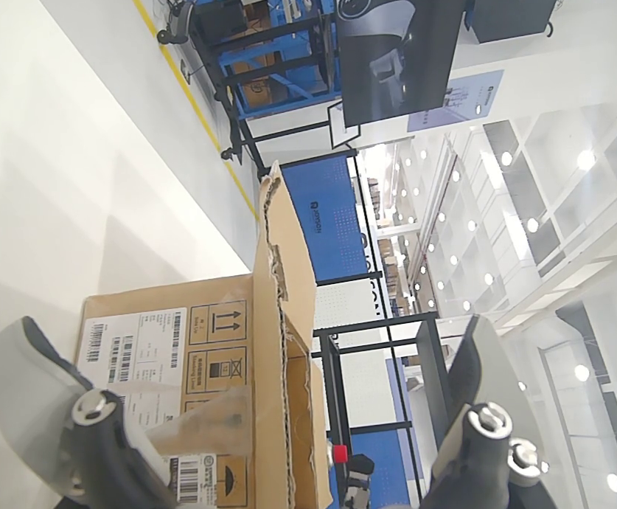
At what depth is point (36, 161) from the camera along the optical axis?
0.914 feet

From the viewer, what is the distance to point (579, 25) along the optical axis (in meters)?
3.124

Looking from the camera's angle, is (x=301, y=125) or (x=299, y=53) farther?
(x=301, y=125)

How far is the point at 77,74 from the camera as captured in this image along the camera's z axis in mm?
354

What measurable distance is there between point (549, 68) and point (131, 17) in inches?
131.52

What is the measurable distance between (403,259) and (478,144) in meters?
1.868

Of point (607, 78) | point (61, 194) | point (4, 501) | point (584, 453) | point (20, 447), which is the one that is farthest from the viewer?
point (584, 453)

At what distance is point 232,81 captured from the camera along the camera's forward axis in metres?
2.826

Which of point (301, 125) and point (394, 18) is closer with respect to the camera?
point (394, 18)

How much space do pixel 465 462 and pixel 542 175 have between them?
5666mm

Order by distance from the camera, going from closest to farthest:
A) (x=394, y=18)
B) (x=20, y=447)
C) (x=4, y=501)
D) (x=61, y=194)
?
(x=20, y=447)
(x=4, y=501)
(x=61, y=194)
(x=394, y=18)

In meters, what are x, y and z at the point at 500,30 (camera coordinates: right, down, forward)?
(1.595, -1.852, 3.112)

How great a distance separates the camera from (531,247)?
16.299ft

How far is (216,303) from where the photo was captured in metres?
0.279

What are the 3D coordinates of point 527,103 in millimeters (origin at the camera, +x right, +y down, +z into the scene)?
(2115, -1454, 3581)

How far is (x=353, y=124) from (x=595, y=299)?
13.523 feet

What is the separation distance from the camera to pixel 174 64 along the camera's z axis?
7.413 feet

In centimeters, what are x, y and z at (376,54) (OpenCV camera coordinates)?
(46.8, -137.6, 261.4)

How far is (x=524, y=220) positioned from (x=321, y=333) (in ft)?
16.041

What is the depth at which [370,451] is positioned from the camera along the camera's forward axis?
2.806 m

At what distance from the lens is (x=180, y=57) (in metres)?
2.383

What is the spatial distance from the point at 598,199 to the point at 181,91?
4.658 metres

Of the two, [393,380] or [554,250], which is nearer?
[393,380]
